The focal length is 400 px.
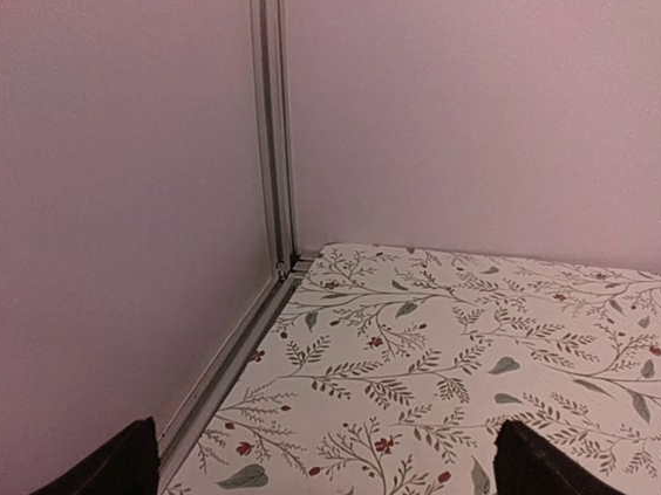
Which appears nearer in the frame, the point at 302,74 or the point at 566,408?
the point at 566,408

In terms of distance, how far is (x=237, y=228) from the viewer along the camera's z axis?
17.29 inches

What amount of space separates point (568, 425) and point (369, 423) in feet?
0.507

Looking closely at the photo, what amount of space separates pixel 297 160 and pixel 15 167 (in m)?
0.370

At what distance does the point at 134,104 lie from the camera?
257 millimetres

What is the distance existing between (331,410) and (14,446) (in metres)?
0.219

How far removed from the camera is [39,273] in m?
0.188

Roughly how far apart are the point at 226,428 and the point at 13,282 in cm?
17.8

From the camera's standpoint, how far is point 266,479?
0.229m

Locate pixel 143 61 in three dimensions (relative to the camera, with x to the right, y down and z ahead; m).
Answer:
(-0.141, -0.141, 0.258)

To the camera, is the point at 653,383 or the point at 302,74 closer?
the point at 653,383

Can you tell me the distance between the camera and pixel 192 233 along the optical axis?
0.353 m

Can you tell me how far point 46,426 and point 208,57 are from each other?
336 mm

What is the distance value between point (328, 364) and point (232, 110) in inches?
10.99

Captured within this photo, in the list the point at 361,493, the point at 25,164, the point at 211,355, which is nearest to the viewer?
the point at 25,164

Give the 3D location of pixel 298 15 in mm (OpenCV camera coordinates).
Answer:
(-38, -278, 424)

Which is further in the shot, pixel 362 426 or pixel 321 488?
pixel 362 426

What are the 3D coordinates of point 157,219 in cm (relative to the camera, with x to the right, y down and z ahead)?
(-13.9, -2.3, 30.1)

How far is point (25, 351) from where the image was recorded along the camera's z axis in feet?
0.576

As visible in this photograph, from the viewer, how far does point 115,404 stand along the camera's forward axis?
9.72 inches

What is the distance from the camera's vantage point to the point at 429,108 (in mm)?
439

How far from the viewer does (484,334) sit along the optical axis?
354mm

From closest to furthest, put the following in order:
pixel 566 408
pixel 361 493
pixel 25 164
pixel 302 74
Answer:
pixel 25 164
pixel 361 493
pixel 566 408
pixel 302 74
